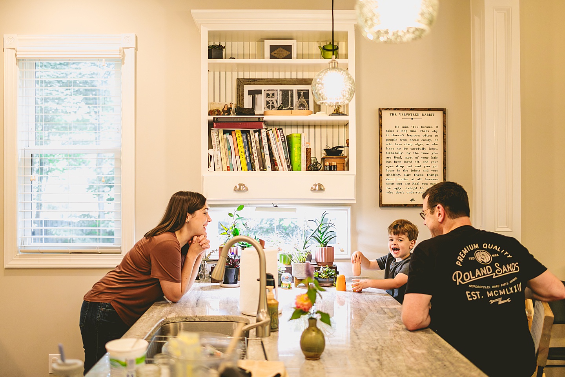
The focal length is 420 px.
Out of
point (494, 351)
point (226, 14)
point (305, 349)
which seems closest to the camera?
point (305, 349)

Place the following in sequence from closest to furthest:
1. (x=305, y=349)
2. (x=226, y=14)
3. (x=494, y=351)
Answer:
(x=305, y=349) → (x=494, y=351) → (x=226, y=14)

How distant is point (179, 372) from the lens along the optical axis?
0.97 m

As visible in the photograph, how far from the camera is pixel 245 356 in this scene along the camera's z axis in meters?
1.48

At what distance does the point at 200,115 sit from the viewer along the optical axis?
122 inches

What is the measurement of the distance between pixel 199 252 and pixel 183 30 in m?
1.72

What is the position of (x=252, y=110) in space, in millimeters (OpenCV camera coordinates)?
(-204, -523, 2848)

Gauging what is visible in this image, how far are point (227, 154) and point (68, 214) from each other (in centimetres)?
126

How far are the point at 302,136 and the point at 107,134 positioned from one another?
1.42 meters

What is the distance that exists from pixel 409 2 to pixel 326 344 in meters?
1.21

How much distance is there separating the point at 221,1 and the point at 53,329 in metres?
2.62

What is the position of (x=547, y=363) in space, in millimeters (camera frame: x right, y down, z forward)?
(1795, 1188, 2875)

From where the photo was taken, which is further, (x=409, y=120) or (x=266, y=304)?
(x=409, y=120)

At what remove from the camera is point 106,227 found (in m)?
3.03

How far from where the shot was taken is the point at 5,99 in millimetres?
2982

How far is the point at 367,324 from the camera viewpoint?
179cm

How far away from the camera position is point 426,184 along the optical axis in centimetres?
309

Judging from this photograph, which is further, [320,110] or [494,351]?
[320,110]

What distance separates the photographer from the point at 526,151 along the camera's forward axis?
3082 millimetres

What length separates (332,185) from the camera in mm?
2826

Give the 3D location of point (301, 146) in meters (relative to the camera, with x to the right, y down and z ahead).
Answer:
(0.13, -0.28, 2.85)

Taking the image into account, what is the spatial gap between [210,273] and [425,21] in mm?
2049
